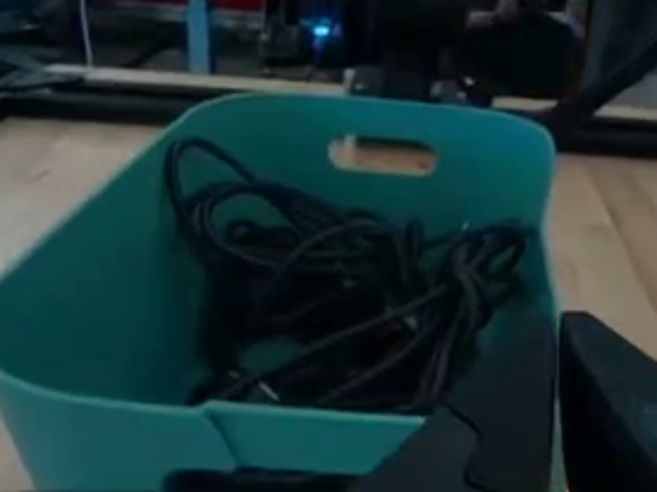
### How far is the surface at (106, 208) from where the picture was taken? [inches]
12.7in

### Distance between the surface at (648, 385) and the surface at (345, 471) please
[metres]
0.135m

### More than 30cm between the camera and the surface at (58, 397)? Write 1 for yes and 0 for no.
0

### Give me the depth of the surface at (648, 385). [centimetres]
7.5cm

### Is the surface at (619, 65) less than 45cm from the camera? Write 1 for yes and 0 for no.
0

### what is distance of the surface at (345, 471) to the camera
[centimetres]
20.1cm

